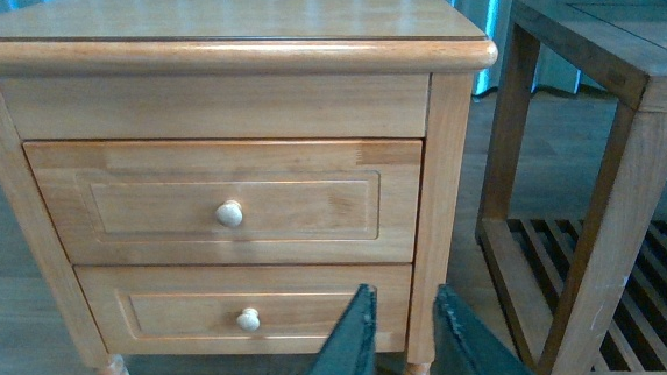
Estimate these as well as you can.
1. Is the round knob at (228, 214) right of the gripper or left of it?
left
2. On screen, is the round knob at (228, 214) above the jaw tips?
yes
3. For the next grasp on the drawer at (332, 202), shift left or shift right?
left
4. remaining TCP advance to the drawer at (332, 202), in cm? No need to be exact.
32 cm
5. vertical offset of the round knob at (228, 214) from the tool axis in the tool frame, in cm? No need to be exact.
down: 17 cm
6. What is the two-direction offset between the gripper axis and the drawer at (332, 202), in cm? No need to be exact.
left: 3 cm / down: 17 cm
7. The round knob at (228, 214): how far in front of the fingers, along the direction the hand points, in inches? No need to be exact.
12 in
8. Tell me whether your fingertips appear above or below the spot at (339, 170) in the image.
below
